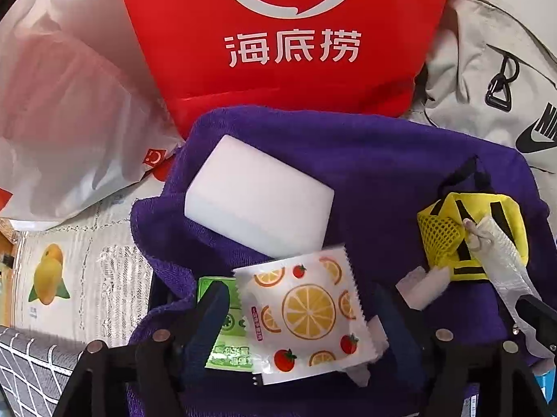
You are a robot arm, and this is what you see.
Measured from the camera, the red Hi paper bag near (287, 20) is 12.6 centimeters away.
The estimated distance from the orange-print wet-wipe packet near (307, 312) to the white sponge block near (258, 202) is 6.6 centimeters.
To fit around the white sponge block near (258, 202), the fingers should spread 5.6 centimeters.
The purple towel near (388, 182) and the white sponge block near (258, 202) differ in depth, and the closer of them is the white sponge block.
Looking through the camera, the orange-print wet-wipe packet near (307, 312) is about 12.1 centimeters away.
